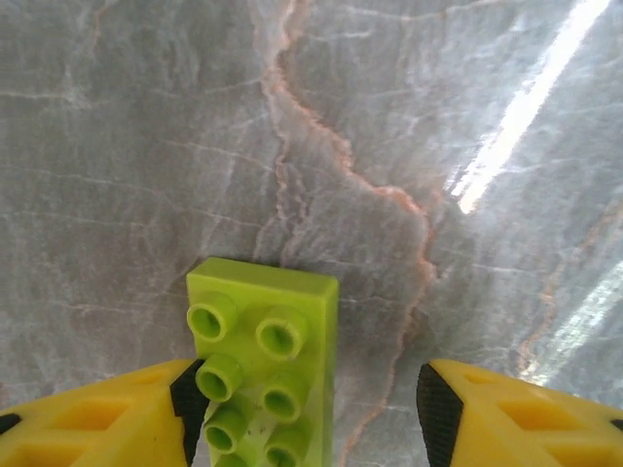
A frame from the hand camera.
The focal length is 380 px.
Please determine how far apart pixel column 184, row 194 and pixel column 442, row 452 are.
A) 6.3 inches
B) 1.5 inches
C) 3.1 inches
C)

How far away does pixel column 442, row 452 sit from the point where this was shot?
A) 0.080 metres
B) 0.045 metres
A)

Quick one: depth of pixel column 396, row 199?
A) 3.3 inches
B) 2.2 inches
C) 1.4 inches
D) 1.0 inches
A)

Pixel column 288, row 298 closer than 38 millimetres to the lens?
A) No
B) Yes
A)

